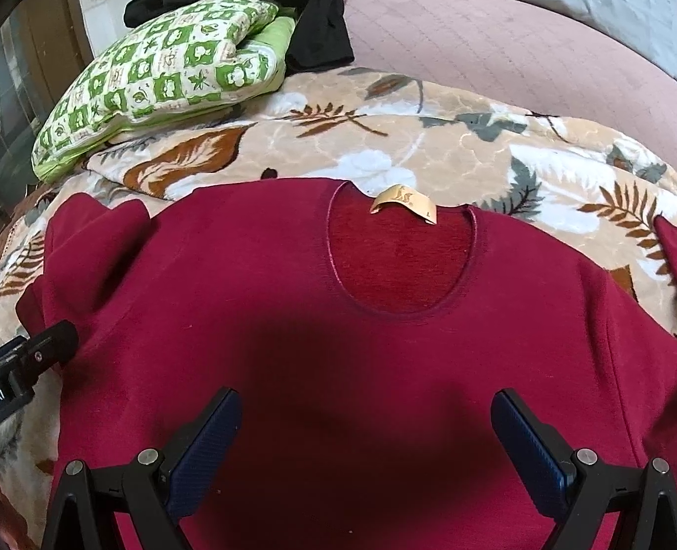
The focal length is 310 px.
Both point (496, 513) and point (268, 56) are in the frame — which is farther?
point (268, 56)

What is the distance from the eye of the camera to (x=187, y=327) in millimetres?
164

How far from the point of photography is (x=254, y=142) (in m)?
0.284

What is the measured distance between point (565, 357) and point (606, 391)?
0.036 m

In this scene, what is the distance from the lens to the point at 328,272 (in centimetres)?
18.1

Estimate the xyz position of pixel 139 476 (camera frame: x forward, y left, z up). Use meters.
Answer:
(0.054, 0.054, -0.050)

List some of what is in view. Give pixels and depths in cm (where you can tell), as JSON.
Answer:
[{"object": "tan label", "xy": [404, 202], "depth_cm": 19.0}, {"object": "dark red long-sleeved sweater", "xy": [270, 331], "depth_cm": 16.1}, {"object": "leaf-patterned blanket", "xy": [448, 152], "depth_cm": 24.8}, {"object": "green-and-white patterned pillow", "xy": [161, 73]}, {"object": "pink quilted cushion", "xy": [533, 58]}]

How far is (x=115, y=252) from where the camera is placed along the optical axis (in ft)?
0.567

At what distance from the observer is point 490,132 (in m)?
0.247

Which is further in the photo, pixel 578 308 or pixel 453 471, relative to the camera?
pixel 578 308

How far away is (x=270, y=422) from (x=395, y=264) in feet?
0.370

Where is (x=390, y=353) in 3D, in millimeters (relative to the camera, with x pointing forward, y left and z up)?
(149, -26, -39)

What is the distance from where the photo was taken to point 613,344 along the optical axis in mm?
128

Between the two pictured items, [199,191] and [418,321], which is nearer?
[418,321]

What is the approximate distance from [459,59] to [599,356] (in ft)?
1.229

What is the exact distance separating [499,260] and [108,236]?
0.863 ft

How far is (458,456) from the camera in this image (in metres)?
0.111

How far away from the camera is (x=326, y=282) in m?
0.177
